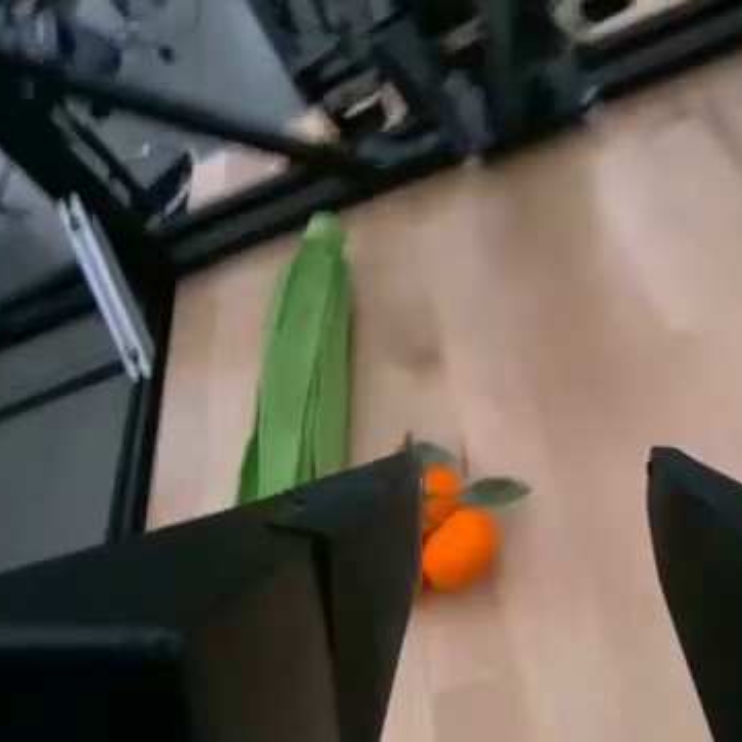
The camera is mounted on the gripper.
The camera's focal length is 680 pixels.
1. What move in the gripper's own frame would carry the fingertips to the oranges seen at (454, 541)? (Unit: cm) Return JSON. Positive means right and up and forward.
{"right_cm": -2.0, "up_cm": -14.7, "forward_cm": 19.9}
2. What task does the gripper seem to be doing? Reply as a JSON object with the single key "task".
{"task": "reaching for the orange fruit on the wooden surface"}
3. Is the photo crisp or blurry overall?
Somewhat blurry
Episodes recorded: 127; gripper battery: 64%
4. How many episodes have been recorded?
127 episodes have been recorded.
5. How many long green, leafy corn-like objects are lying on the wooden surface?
There is one long green, leafy object on the surface.
